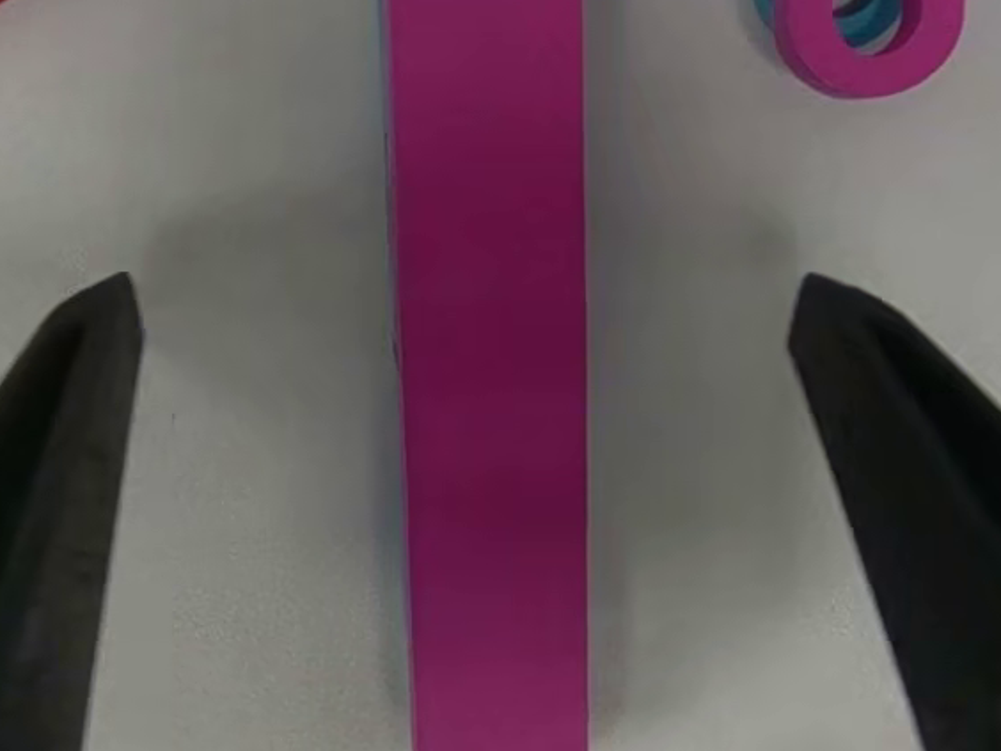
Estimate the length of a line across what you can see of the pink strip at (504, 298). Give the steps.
True size ≈ 2.0 cm
Edges: (396, 301), (584, 296)
Apparent size = sqrt((584 - 396)^2 + (301 - 296)^2) = 188 px
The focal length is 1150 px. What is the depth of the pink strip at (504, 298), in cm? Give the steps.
Depth = focal length * true size / apparent size = 1150 * 2.0 / 188 = 12.2 cm
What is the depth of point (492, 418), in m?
0.122
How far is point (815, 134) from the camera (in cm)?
13.3
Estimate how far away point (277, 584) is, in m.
0.137
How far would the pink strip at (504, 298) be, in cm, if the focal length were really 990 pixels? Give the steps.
Depth = focal length * true size / apparent size = 990 * 2.0 / 188 = 10.5 cm
